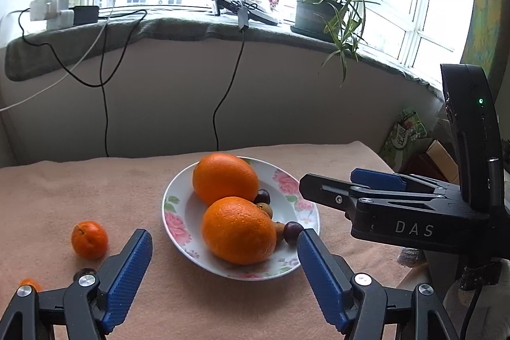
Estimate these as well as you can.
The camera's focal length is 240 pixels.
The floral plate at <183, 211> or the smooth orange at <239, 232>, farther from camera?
The floral plate
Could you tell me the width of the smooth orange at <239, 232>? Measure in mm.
72mm
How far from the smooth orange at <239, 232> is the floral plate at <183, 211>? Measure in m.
0.089m
